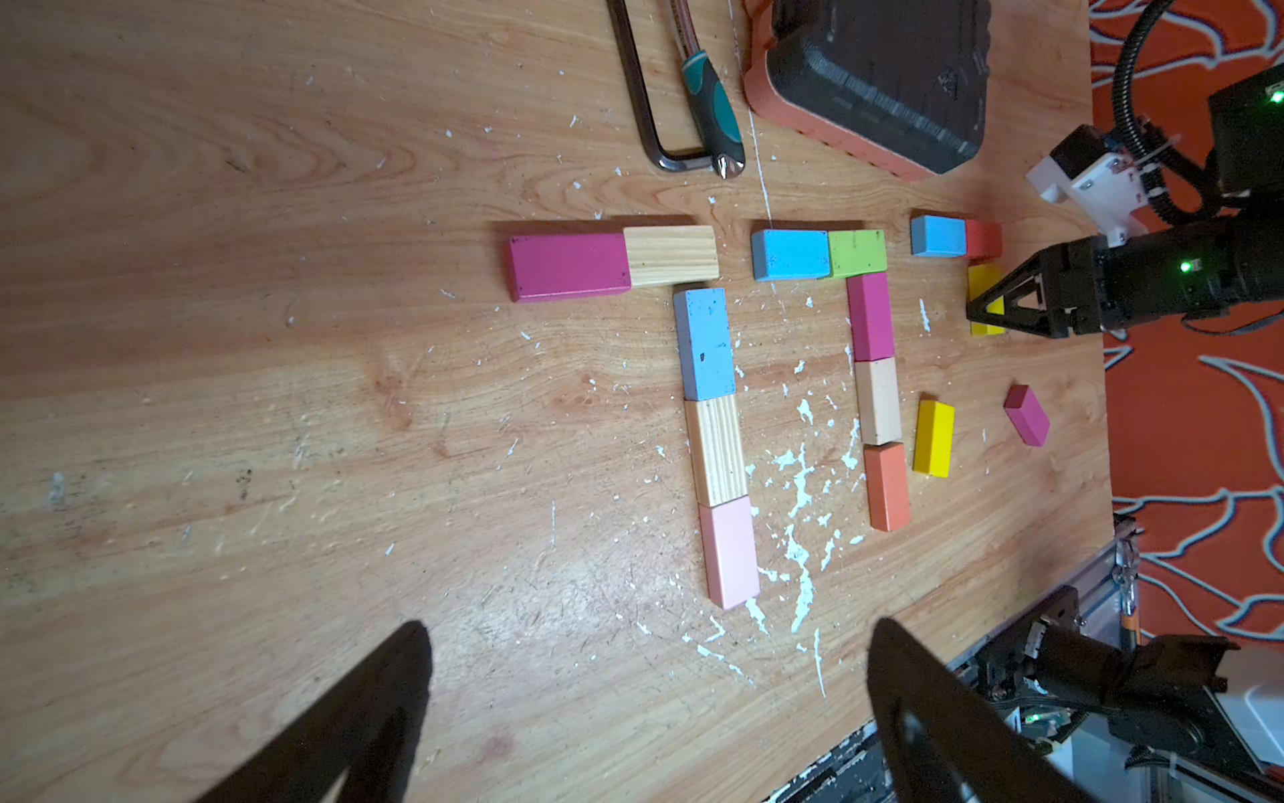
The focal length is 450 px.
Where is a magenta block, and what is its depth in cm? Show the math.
Position in the image: (564, 265)
Edges: (510, 269), (628, 264)
Size in the image = sqrt((628 - 510)**2 + (269 - 264)**2) = 118 px
Real size ~ 6.0 cm
Depth = focal length * real size / size in the image = 450 * 6.0 / 118 = 22.9 cm
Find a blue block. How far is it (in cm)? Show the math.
Position in the image: (697, 305)
Edges: (678, 347), (731, 341)
Size in the image = sqrt((731 - 678)**2 + (347 - 341)**2) = 53 px
Real size ~ 3.2 cm
Depth = focal length * real size / size in the image = 450 * 3.2 / 53 = 27.2 cm
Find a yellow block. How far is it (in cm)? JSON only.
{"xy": [933, 441], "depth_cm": 37.1}
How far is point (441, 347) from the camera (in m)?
0.210
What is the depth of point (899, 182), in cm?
37.0
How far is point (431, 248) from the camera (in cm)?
20.8
